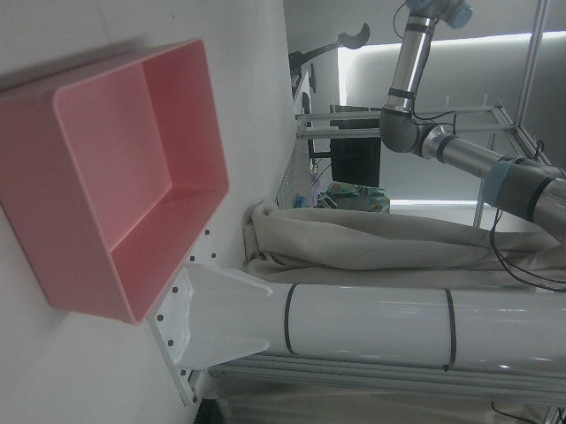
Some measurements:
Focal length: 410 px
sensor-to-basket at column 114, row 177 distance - 53.9 centimetres
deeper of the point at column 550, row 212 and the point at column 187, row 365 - the point at column 550, row 212
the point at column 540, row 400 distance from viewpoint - 72.9 centimetres
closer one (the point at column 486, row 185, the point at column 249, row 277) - the point at column 249, row 277
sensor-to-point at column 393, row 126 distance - 127.2 centimetres
